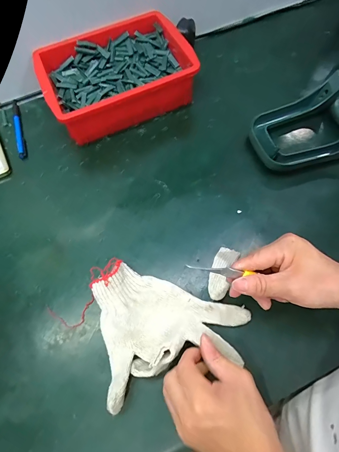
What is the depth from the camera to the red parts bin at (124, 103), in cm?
48.6
